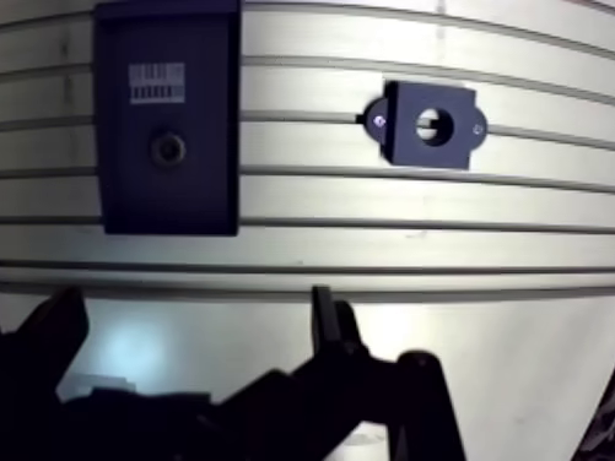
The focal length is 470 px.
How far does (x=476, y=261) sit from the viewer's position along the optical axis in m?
0.477

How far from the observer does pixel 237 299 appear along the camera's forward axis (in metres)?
0.462

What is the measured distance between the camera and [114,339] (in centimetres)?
46.6

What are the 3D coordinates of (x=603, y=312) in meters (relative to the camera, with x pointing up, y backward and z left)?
(-0.100, -0.503, -0.376)

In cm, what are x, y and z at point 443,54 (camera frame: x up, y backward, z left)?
(16.3, -40.2, -12.7)

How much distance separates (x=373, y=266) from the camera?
47.0cm

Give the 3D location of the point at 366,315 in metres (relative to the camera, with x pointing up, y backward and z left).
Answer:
(-0.088, -0.480, -0.061)

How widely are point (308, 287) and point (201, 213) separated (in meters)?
0.131

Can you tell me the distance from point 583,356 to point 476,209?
0.276 m

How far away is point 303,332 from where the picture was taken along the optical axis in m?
0.480

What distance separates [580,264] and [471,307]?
15.1cm

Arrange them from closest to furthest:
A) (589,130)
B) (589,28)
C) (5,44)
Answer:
(5,44)
(589,28)
(589,130)

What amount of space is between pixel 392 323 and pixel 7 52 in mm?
482

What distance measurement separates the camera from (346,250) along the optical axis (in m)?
0.463

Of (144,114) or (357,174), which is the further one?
(357,174)

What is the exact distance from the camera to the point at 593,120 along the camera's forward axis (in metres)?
0.431

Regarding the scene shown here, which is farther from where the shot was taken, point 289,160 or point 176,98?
point 289,160

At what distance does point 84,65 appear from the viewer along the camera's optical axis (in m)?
0.384

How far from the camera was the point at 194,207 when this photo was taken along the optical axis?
16.91 inches

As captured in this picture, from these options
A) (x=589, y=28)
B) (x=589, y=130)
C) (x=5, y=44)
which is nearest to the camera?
(x=5, y=44)

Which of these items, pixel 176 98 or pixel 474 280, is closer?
pixel 176 98

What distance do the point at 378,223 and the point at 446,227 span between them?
0.235 ft

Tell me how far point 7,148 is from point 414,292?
17.61 inches
